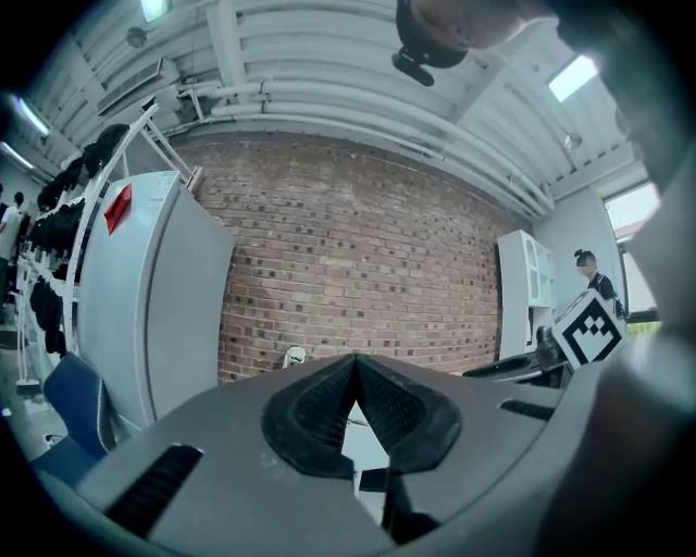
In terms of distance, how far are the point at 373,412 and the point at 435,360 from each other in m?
1.178

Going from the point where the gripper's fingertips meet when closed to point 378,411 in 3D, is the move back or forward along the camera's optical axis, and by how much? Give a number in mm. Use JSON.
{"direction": "back", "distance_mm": 32}

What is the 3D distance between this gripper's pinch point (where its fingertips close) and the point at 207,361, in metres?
0.914

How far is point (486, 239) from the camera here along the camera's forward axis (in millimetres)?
1274

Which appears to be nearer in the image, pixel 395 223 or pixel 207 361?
pixel 207 361

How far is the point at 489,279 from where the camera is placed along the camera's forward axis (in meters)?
1.202

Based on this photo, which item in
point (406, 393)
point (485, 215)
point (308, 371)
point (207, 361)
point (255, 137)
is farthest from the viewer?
point (485, 215)

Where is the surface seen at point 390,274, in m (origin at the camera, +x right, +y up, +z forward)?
(0.256, 0.003, 1.015)

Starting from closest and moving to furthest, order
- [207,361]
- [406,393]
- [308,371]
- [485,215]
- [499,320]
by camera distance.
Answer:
1. [406,393]
2. [308,371]
3. [207,361]
4. [499,320]
5. [485,215]

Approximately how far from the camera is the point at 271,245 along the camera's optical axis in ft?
2.961

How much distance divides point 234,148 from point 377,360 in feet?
5.497

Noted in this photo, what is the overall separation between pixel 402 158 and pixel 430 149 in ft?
0.817

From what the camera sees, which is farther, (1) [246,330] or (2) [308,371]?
(1) [246,330]

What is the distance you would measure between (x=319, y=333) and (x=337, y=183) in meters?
0.990

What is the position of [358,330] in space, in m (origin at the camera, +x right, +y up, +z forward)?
(0.045, -0.320, 0.920)

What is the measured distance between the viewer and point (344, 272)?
3.147 feet

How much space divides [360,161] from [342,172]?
0.206 m

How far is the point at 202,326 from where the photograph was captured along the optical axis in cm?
56.6

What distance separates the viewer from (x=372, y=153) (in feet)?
3.843

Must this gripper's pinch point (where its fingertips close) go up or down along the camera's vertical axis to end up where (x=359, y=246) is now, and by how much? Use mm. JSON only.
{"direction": "up", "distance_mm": 233}

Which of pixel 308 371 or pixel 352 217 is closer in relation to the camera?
pixel 308 371

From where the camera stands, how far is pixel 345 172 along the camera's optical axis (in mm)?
1082

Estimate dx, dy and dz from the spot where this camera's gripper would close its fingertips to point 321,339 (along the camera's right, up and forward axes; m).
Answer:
(-0.171, -0.310, 0.763)

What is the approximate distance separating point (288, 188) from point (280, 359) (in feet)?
3.485

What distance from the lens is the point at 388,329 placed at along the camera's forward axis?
0.955 metres

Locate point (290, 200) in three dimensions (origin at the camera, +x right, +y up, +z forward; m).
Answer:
(-0.384, 0.482, 0.968)

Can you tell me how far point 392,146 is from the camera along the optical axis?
1200mm
